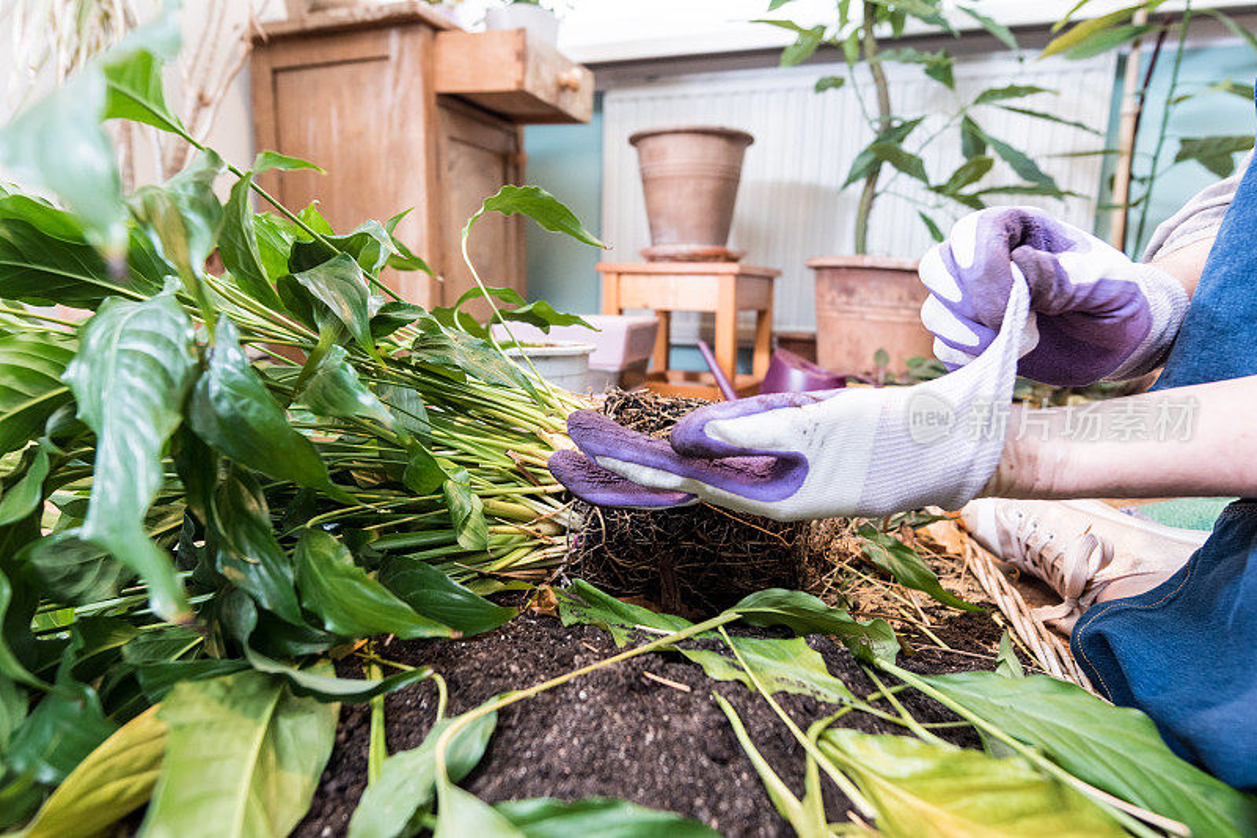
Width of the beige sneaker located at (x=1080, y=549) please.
About 10.0 cm.
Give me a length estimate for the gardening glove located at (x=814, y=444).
About 22.4 cm.
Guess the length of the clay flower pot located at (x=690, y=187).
About 21.1 cm.
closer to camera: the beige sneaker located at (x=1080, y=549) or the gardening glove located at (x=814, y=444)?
The gardening glove.
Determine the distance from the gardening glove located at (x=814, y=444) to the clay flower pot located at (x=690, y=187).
About 96.7 cm.
